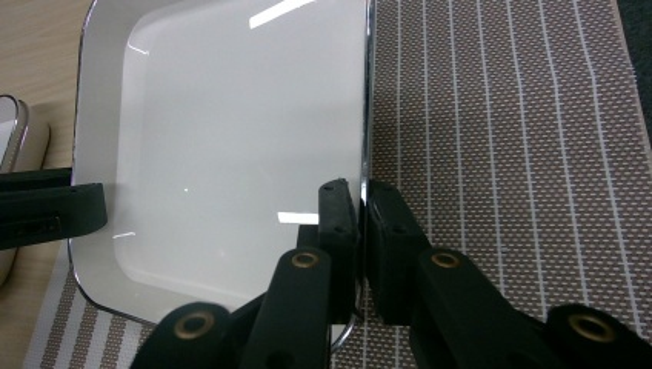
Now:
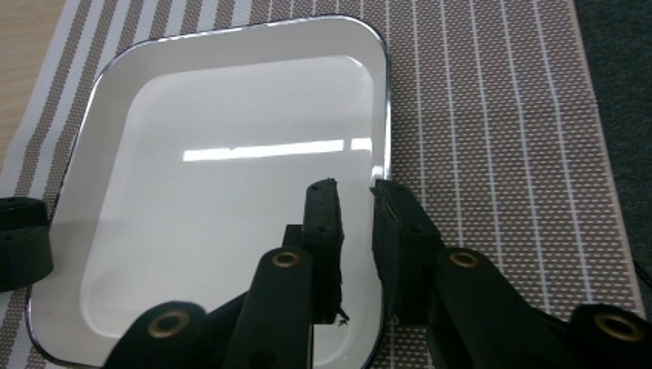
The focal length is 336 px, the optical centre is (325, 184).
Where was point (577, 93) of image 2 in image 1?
[576, 74]
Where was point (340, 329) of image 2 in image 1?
hidden
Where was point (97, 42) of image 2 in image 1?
hidden
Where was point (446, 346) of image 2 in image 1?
on the gripper
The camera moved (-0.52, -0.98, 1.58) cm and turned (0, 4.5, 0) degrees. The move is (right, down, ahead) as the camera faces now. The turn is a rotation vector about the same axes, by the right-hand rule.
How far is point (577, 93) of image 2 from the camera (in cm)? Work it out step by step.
Same point in image 1: (576, 74)
Lens distortion: small
Corrected for the turn = (576, 74) rotated by (0, -4.5, 0) degrees = (537, 80)
Parallax in x = 537 - 577 = -40 px
Pixels from centre = 537 - 325 = 212 px
Depth = (focal length · move right - pixels from centre · move ahead) / parallax = (336 · (-0.52) - 212 · 1.58) / (-40) = (-174.72 - 334.96) / (-40) = -509.68 / (-40) = 12.7 cm
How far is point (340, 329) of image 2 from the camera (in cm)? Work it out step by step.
Same point in image 1: hidden, so can't triangulate
Estimated depth ≈ 10.4 cm
